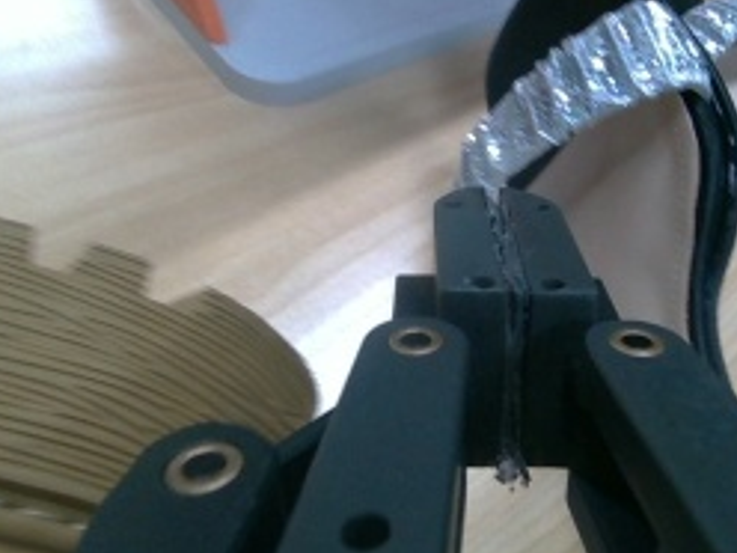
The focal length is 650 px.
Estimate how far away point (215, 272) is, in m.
0.21
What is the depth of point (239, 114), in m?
0.25
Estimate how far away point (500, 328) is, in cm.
8.5
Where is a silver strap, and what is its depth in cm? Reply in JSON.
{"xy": [631, 60], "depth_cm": 17.2}
